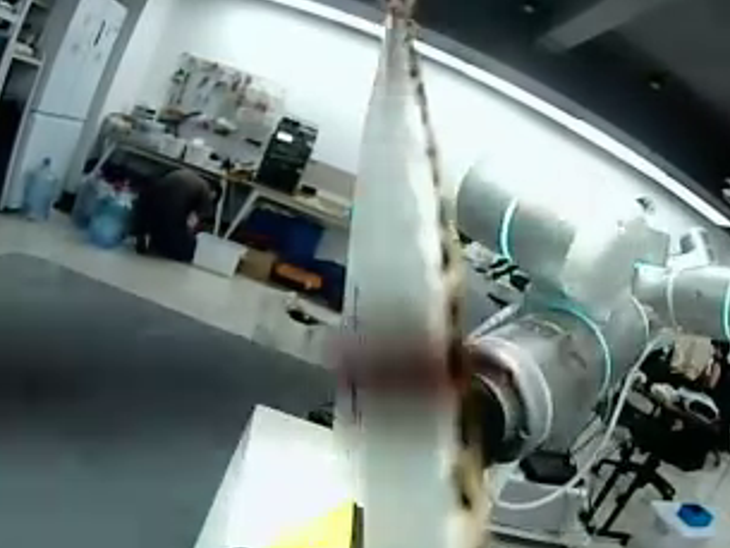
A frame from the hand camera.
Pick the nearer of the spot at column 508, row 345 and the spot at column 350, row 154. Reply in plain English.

The spot at column 508, row 345 is nearer.

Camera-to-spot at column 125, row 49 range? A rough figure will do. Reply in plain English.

Maybe 13 ft.

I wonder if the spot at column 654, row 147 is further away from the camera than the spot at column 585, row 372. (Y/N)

Y

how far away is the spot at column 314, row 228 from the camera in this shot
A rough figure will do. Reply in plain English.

The depth is 15 ft.

